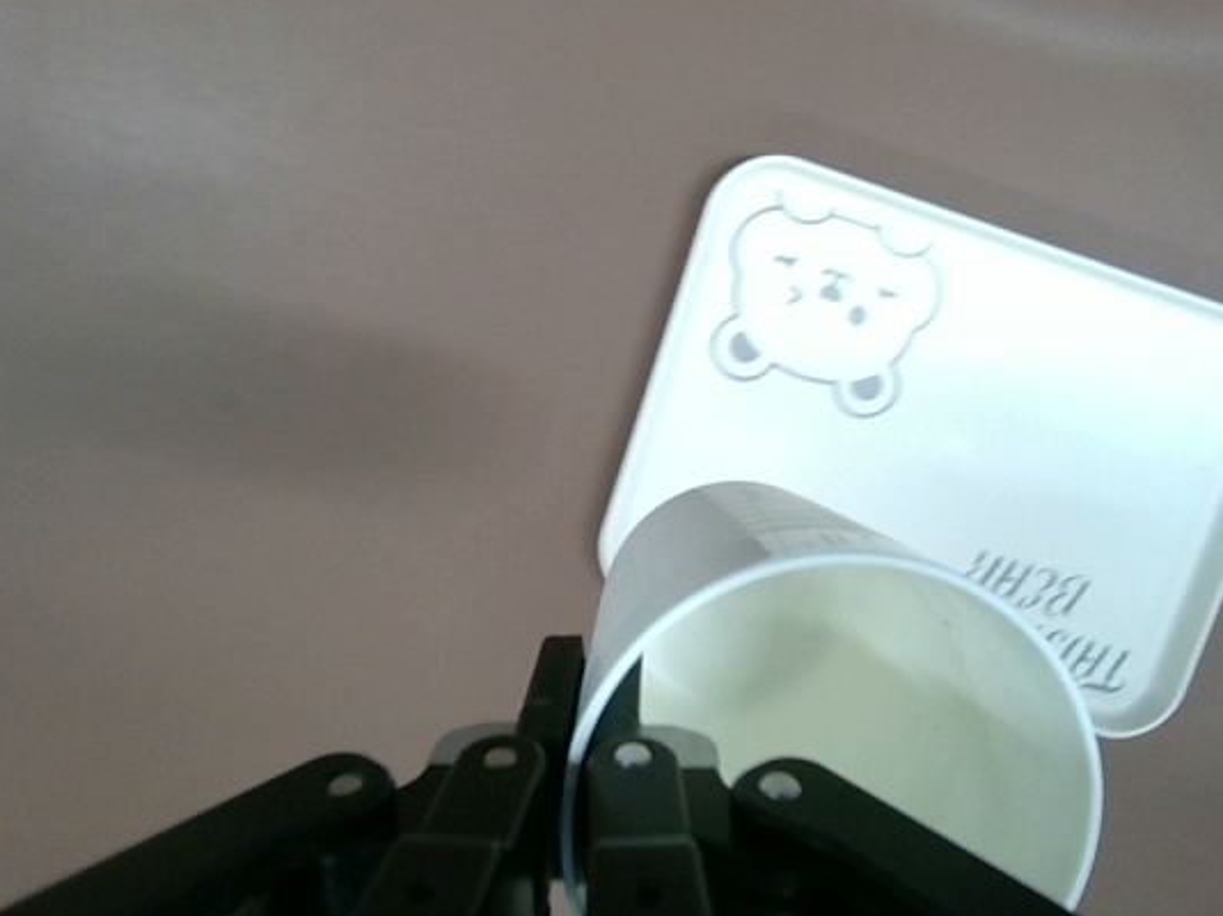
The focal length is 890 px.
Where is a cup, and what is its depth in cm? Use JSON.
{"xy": [786, 633], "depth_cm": 19.9}
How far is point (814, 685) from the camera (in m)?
0.198
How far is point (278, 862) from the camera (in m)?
0.099
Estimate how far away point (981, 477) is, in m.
0.433
